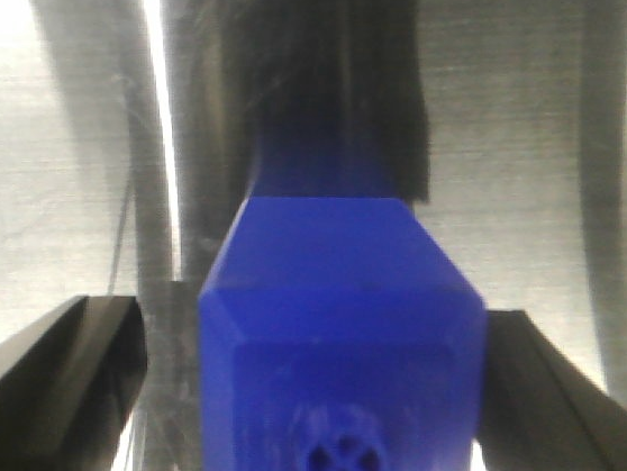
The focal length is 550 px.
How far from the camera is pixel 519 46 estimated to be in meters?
0.137

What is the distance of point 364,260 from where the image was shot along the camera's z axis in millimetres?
99

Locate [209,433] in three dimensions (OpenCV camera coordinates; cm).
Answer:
(-1.7, 3.2, 9.0)

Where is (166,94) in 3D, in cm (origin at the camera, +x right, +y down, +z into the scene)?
(-3.7, -3.5, 13.8)

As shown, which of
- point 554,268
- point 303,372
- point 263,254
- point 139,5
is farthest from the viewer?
point 554,268

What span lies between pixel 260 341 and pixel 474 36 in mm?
96

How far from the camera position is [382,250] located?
0.343ft

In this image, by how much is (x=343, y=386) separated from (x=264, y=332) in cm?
1.4

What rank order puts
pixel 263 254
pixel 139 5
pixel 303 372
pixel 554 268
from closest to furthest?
pixel 303 372, pixel 263 254, pixel 139 5, pixel 554 268

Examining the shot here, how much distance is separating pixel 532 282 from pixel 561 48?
0.060m

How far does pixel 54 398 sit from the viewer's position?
0.272 feet

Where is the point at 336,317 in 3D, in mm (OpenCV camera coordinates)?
(3, 12, 83)

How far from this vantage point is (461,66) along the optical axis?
0.138 m

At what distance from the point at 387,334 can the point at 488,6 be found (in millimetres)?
92

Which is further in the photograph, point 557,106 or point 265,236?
point 557,106

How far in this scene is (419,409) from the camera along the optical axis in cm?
8.2

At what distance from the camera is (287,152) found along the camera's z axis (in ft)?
0.460

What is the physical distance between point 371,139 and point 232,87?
3.8 centimetres

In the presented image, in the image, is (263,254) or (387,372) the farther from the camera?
(263,254)

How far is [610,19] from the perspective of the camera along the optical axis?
0.137m

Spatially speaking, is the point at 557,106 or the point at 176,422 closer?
the point at 557,106

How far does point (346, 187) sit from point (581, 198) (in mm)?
62

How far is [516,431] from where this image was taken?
0.083 meters
